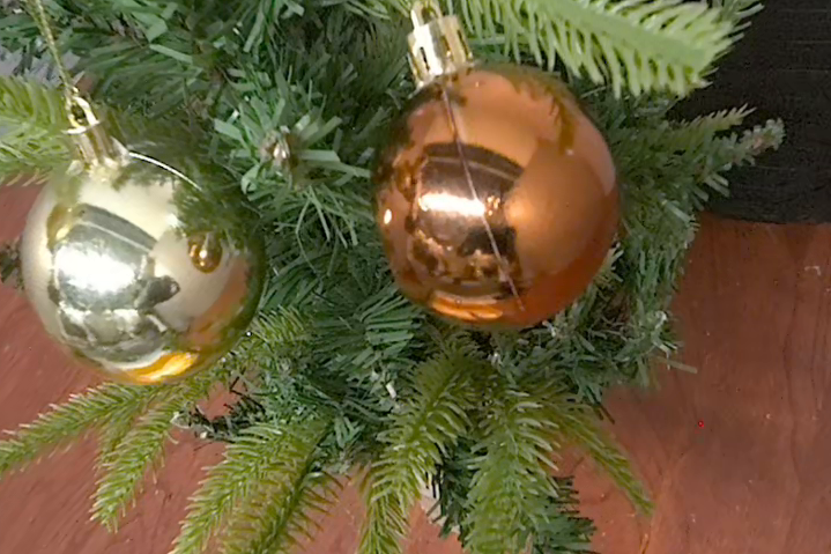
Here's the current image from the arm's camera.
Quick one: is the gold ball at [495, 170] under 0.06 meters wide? yes
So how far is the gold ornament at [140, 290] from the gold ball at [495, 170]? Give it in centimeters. 8.9 centimeters
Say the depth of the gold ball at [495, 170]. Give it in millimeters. 137 millimeters
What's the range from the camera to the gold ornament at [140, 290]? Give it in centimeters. 17.8 centimeters
